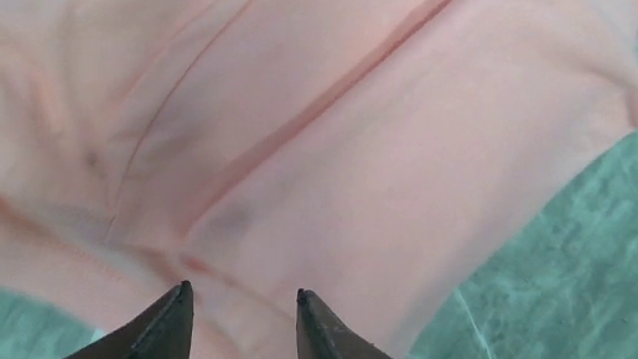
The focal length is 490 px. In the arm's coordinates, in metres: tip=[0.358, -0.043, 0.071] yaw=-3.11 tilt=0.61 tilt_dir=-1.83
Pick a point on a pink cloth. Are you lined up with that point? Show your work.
Pink cloth: pixel (364, 126)
Going straight down, the gripper lands at: (221, 239)
Gap right in the image ≈ 0.063 m
Gap up in the image ≈ 0.048 m
Image right, in the arm's axes = (cos(yaw), sin(yaw)) = (cos(-3.11), sin(-3.11)) = (-1.000, -0.032)
Image up, in the arm's axes = (-sin(yaw), cos(yaw)) = (0.032, -1.000)
Move = gap right * image right + gap up * image up = 0.063 * (-1.000, -0.032) + 0.048 * (0.032, -1.000) = (-0.061, -0.050) m
Target = tip + move = (0.358, -0.043) + (-0.061, -0.050) = (0.297, -0.093) m
Length of the move = sqrt((-0.061)^2 + (-0.050)^2) = 0.079 m
Lined up (within 0.02 m)? 0.079 >= 0.02, so no
